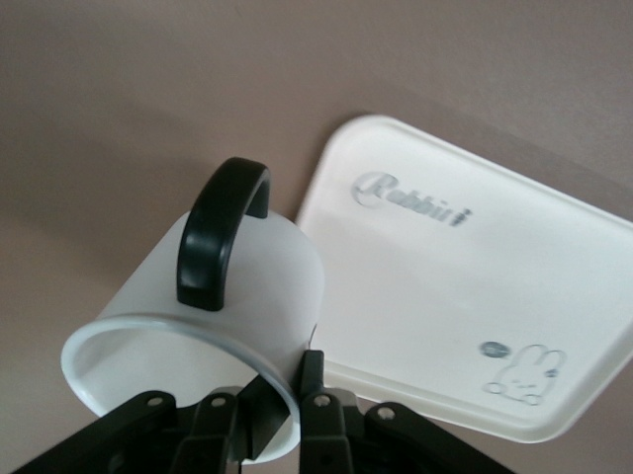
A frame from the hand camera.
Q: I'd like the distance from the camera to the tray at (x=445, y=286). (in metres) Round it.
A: 0.30 metres
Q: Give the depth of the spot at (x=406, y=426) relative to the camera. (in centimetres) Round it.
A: 10 centimetres
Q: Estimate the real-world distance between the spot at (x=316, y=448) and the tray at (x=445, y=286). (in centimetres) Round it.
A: 24 centimetres
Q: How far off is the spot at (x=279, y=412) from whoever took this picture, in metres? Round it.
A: 0.13 metres
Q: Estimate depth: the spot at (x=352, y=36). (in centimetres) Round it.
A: 24 centimetres
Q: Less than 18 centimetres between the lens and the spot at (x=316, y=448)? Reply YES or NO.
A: YES
